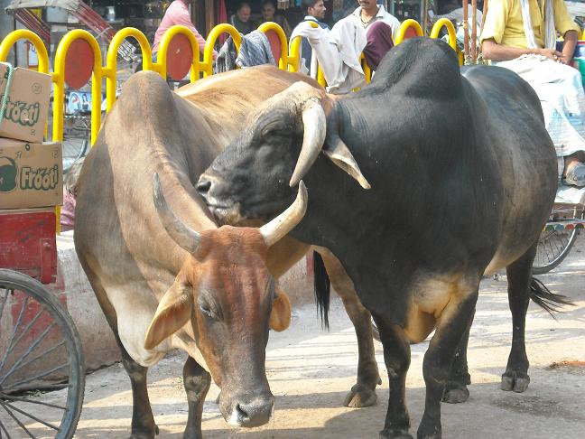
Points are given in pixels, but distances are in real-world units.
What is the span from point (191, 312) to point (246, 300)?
27 centimetres

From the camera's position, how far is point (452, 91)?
421cm

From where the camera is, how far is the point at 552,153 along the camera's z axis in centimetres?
524

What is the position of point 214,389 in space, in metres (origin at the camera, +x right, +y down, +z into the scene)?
(-0.43, 0.94, 5.19)

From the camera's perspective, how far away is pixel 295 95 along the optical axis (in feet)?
13.0

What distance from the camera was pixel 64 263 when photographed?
207 inches

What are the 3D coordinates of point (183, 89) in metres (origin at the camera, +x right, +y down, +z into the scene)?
(-0.64, -0.76, 5.52)

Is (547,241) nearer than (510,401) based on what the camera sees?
No

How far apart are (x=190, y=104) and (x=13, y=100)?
1053 mm

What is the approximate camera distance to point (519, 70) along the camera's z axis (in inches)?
292

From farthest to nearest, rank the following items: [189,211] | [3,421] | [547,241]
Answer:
[547,241] → [3,421] → [189,211]

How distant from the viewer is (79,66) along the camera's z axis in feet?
18.4

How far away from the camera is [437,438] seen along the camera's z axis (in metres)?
4.26

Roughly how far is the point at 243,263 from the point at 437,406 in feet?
4.88

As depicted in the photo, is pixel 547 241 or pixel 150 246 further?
pixel 547 241

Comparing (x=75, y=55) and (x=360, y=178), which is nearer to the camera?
(x=360, y=178)

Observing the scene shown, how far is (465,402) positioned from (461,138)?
5.34ft

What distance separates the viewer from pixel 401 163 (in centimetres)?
405

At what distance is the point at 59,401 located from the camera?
4.94 metres

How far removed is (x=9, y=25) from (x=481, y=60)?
709 centimetres

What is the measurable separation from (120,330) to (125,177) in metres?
0.66

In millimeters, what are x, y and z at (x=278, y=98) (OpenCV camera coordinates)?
(-59, -511, 3977)

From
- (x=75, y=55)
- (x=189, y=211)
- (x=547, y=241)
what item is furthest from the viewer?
(x=547, y=241)
